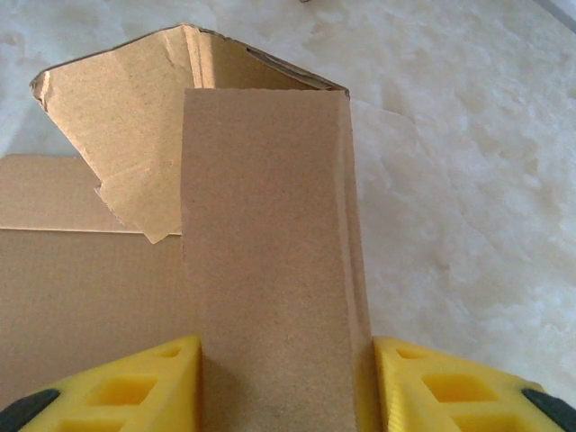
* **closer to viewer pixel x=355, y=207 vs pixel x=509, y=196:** pixel x=355, y=207
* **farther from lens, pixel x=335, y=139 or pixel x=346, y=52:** pixel x=346, y=52
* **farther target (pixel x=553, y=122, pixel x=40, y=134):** pixel x=553, y=122
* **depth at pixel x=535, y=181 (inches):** 12.5
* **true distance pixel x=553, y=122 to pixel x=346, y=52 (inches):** 8.5
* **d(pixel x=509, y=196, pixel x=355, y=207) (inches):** 10.8
